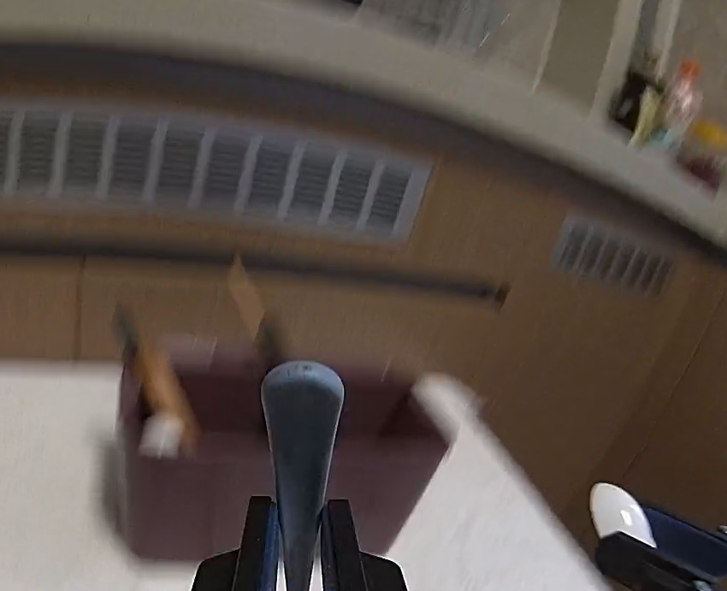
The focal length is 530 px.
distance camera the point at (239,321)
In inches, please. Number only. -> 18.6
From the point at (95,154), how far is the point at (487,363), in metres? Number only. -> 0.485
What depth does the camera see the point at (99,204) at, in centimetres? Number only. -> 37.4
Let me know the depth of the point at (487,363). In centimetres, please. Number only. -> 62.8
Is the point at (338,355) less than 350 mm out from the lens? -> No.
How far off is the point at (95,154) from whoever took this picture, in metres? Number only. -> 0.357
